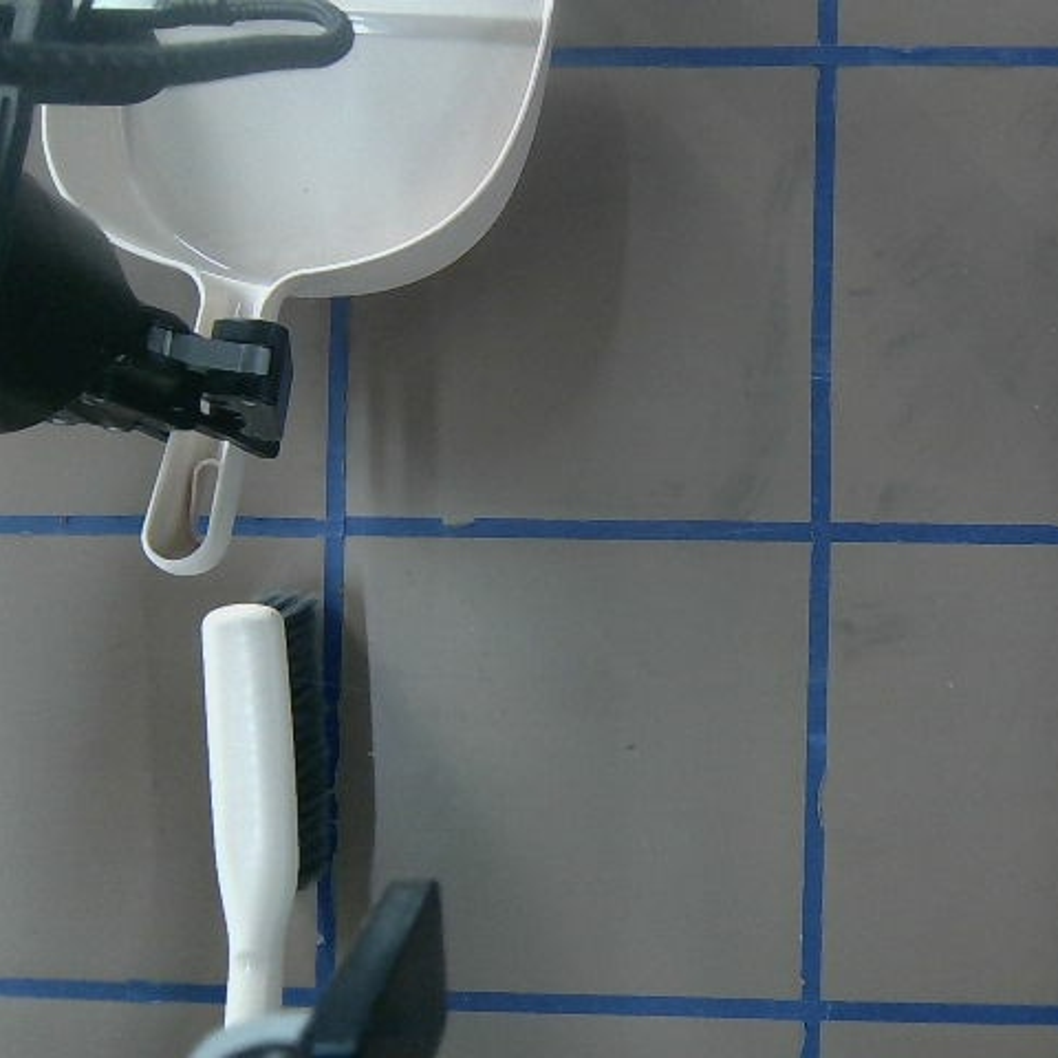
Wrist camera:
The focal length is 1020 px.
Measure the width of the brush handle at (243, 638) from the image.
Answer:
3.6 centimeters
